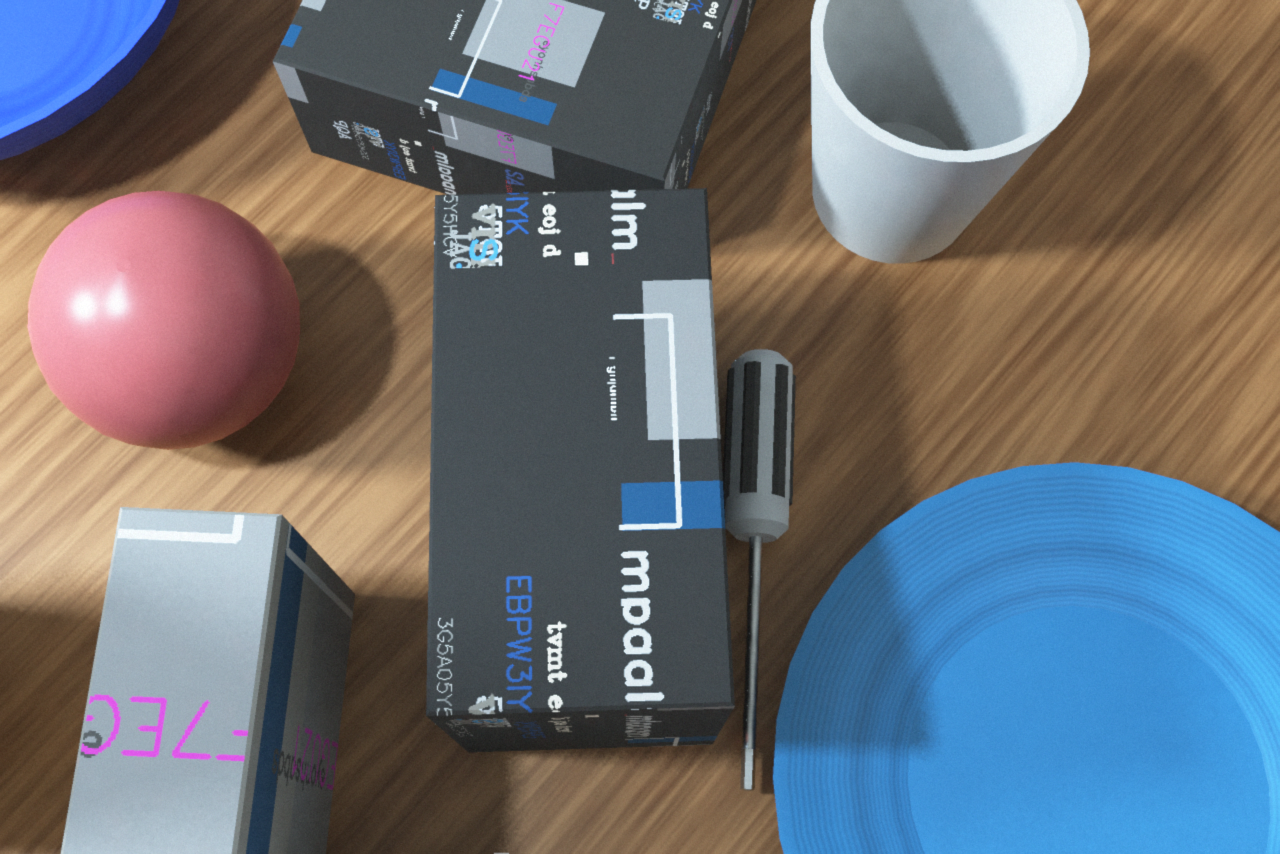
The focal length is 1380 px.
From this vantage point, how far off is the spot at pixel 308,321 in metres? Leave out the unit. 0.394
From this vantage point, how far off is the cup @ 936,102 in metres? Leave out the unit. 0.400
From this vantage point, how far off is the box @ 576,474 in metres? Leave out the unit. 0.297
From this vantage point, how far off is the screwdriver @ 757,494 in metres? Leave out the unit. 0.361
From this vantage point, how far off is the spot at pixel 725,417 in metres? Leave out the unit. 0.376
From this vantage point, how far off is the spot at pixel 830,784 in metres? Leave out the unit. 0.341
